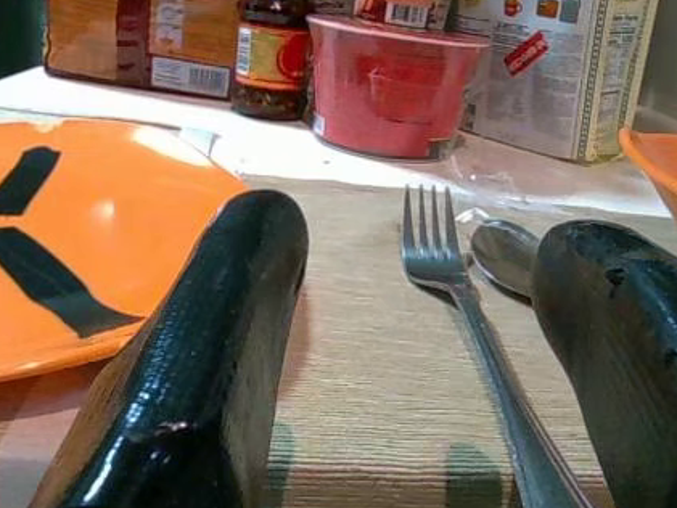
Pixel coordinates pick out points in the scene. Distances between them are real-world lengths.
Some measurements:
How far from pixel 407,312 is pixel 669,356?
6.8 inches.

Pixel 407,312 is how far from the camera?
9.3 inches.

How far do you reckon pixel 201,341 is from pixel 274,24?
18.2 inches.

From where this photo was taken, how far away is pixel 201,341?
2.6 inches.

